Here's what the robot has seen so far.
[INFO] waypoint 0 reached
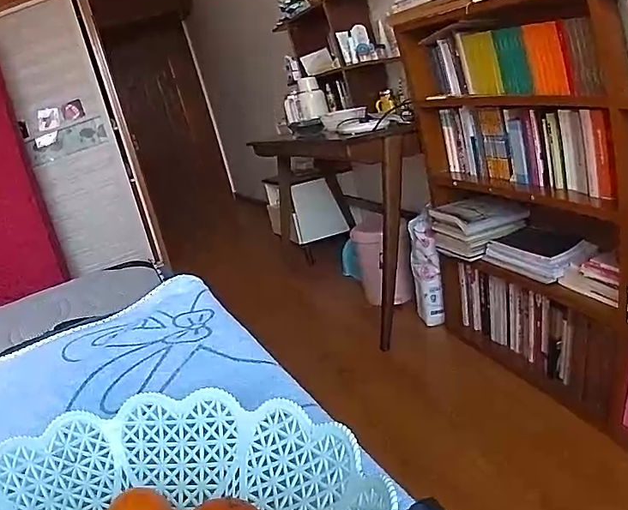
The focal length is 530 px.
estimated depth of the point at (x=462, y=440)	133 cm
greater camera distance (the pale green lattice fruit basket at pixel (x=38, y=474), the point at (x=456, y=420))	the point at (x=456, y=420)
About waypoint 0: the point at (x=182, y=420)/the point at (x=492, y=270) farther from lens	the point at (x=492, y=270)
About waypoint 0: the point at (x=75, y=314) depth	172 cm
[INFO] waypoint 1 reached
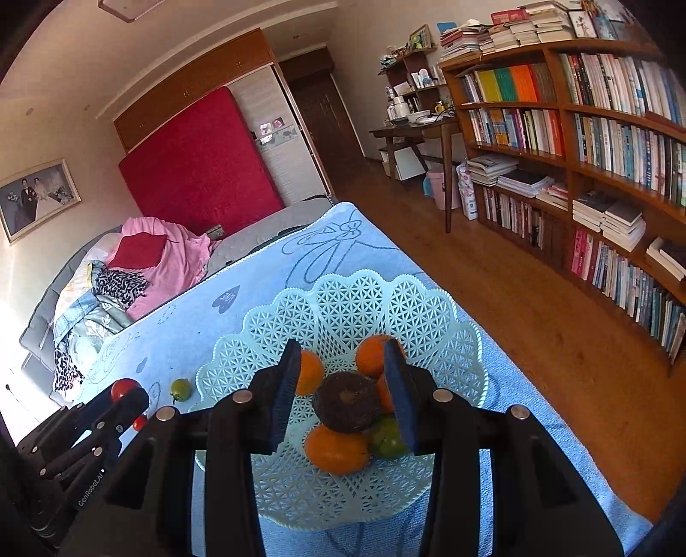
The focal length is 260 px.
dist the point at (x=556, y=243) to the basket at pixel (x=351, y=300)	135 cm
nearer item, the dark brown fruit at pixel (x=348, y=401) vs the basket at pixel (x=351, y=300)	the dark brown fruit
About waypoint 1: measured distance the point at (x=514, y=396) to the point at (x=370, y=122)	438 cm
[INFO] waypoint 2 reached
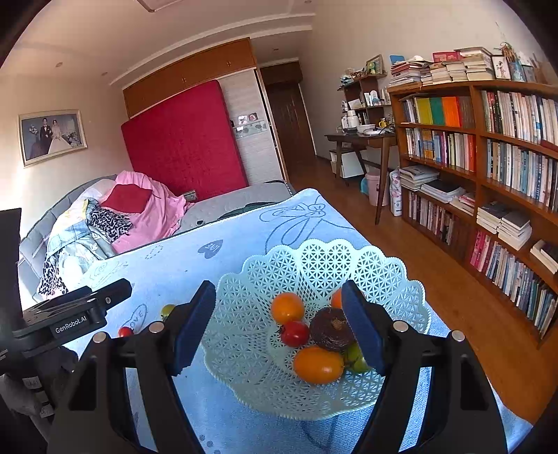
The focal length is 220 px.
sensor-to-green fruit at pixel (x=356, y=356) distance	14 cm
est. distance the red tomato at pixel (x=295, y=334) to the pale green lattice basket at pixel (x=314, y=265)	11 cm
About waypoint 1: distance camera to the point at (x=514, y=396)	15 cm
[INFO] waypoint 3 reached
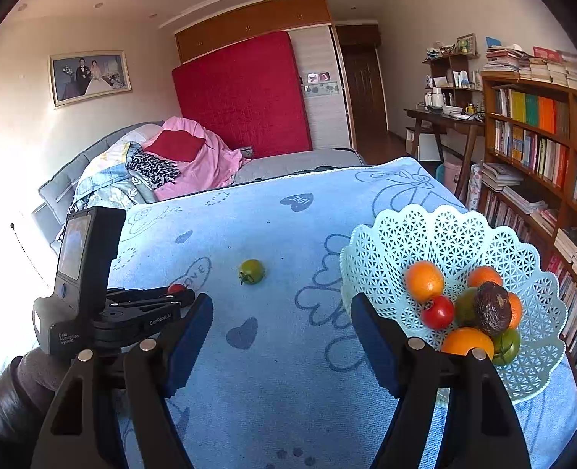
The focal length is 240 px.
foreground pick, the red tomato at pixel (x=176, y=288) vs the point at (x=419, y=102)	the red tomato at pixel (x=176, y=288)
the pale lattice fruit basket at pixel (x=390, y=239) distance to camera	22 cm
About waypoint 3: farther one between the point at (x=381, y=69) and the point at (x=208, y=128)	the point at (x=381, y=69)
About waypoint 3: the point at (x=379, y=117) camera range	461 cm
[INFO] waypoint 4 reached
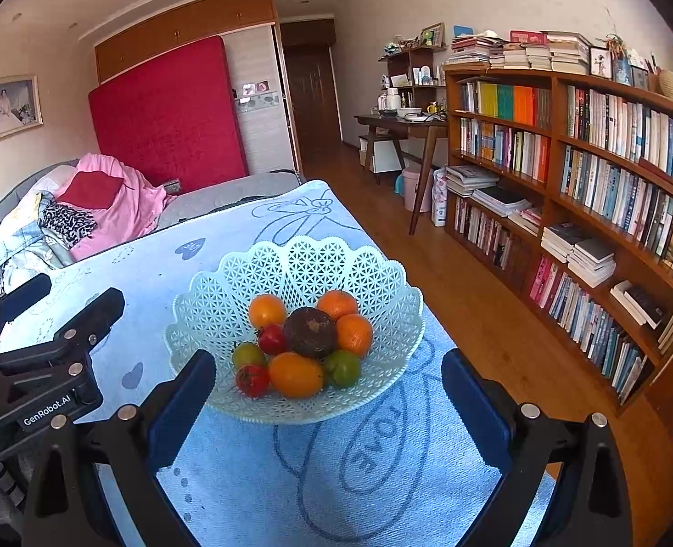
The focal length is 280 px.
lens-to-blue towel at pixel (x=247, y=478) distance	15 cm
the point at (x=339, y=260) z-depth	31 cm
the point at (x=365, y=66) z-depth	300 cm
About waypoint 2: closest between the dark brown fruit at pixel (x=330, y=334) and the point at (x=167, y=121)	the dark brown fruit at pixel (x=330, y=334)
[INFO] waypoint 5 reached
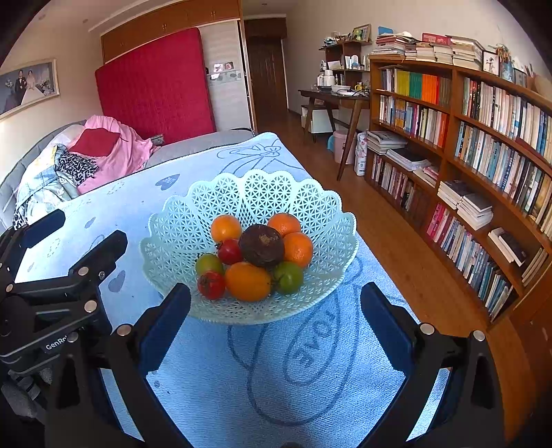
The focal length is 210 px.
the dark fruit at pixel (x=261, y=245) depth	18 cm
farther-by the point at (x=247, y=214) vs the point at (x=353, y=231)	10 cm
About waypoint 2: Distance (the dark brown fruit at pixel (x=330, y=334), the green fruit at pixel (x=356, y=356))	3 cm
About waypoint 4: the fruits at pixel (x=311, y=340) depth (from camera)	20 cm
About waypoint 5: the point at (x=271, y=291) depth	19 cm
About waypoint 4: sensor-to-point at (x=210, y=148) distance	262 cm
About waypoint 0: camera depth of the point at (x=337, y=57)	242 cm
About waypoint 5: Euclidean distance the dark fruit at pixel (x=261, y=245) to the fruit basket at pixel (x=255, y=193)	13 cm
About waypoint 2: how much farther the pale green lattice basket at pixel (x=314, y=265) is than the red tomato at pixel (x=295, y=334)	9 cm
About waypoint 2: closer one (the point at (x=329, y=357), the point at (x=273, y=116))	the point at (x=329, y=357)
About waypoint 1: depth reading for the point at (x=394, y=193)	274 cm
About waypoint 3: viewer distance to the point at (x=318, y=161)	184 cm
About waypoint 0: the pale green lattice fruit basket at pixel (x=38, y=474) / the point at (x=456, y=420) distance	136 cm
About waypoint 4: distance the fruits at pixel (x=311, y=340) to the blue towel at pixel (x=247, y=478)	11 cm
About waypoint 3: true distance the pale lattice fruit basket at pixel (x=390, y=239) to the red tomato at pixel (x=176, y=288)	24 cm
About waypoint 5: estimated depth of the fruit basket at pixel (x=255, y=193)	29 cm
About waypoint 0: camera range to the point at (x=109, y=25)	443 cm
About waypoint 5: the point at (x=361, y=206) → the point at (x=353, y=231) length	144 cm
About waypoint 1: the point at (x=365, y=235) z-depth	42 cm
